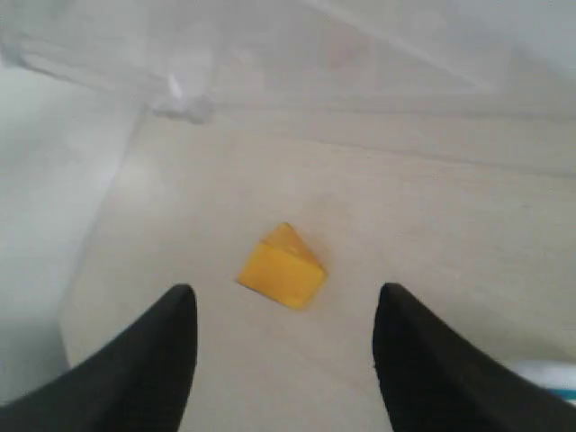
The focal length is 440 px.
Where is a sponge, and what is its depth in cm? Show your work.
Pixel: (282, 268)
Edges: (254, 247), (318, 291)
Apparent size = sqrt((318 - 254)^2 + (291 - 247)^2) = 78 px
Real size ≈ 5.2 cm
Depth = focal length * real size / apparent size = 440 * 5.2 / 78 = 29.3 cm
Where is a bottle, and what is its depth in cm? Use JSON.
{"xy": [551, 373], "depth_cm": 16.9}
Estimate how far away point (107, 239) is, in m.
0.78
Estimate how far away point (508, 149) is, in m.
0.22
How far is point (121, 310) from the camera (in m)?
0.58
